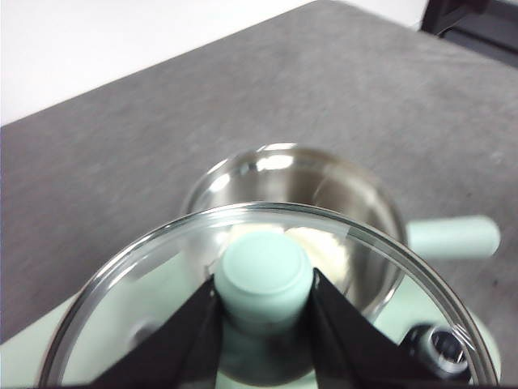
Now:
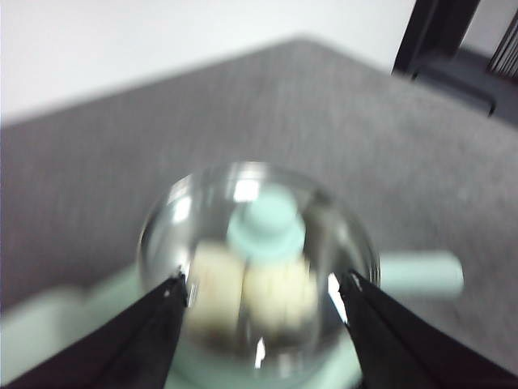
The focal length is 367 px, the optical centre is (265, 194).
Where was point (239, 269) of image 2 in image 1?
hidden
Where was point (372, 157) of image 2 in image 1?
[401, 123]
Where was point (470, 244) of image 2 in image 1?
[504, 207]
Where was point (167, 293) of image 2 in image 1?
on the gripper
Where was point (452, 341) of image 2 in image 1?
on the gripper
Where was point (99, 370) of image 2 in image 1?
on the gripper
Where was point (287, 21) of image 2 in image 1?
out of view
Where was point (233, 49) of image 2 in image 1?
[253, 17]
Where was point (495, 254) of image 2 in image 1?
out of view
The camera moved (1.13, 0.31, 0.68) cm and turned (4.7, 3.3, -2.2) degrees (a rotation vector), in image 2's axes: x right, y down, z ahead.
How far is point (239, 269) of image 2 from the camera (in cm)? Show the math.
Same point in image 1: hidden, so can't triangulate
Depth ~ 25.9 cm
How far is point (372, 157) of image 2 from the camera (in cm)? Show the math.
Same point in image 1: (401, 123)
Lens distortion: small
Corrected for the turn = (401, 123) rotated by (-4.7, -3.3, 2.2) degrees = (378, 160)
Parallax in x = 378 - 372 = 6 px, too small to triangulate
Depth ~ 57.7 cm
